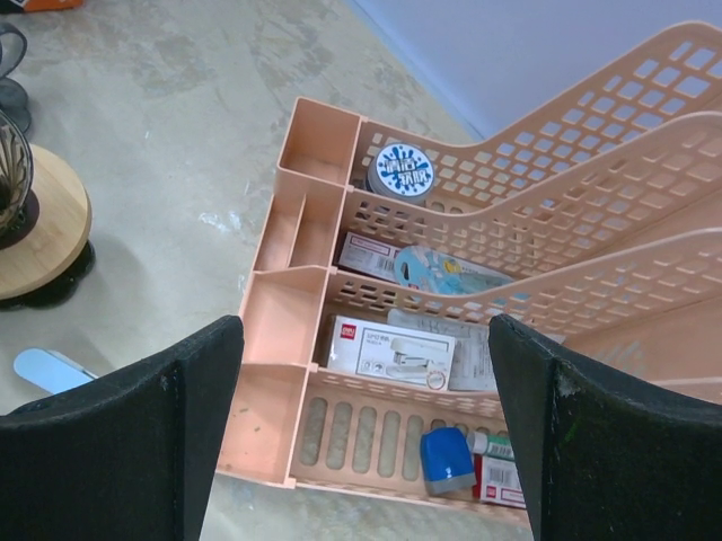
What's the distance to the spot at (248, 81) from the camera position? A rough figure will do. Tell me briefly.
0.51 metres or so.
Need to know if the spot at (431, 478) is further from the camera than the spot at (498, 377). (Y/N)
Y
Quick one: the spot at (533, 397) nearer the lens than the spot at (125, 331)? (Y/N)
Y
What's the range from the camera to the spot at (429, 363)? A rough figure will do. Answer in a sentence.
I'd say 0.39 metres.
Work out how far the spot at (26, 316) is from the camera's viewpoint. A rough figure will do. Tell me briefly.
Approximately 0.37 metres.
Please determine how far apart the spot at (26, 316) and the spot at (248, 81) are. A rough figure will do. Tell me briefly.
~0.33 metres
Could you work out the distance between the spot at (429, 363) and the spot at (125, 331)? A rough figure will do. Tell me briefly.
Just about 0.27 metres.
